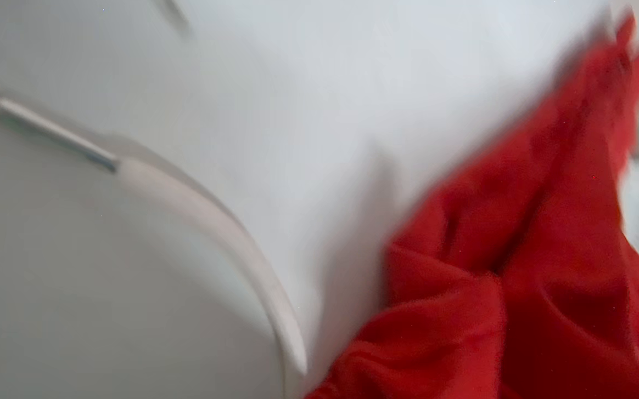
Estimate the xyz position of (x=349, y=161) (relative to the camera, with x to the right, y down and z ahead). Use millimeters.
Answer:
(8, -9, 103)

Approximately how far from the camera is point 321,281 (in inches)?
3.87

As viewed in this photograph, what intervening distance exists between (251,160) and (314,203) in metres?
0.022

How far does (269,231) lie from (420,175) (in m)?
0.067

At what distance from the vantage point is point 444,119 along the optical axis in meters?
0.141

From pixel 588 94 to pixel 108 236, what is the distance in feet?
0.826

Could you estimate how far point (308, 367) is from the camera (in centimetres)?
9.4

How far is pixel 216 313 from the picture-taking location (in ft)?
0.246

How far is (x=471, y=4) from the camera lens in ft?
0.490

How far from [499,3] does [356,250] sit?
0.132 metres

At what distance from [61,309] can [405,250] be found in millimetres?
90

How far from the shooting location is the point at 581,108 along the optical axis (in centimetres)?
20.8

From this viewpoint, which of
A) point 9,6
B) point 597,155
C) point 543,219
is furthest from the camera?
point 597,155

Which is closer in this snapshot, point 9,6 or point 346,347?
point 9,6

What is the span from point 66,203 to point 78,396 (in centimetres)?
3.0

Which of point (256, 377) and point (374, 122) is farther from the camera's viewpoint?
point (374, 122)

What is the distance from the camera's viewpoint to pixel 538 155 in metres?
0.171

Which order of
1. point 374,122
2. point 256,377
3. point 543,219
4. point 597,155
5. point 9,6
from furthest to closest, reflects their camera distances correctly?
point 597,155 → point 543,219 → point 374,122 → point 256,377 → point 9,6

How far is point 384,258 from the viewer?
0.117 metres

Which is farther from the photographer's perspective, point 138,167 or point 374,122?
point 374,122

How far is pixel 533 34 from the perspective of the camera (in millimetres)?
206

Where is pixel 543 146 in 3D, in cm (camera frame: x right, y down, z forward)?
(10.2, -2.2, 17.7)

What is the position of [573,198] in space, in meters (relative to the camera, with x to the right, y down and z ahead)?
(0.105, 0.000, 0.159)
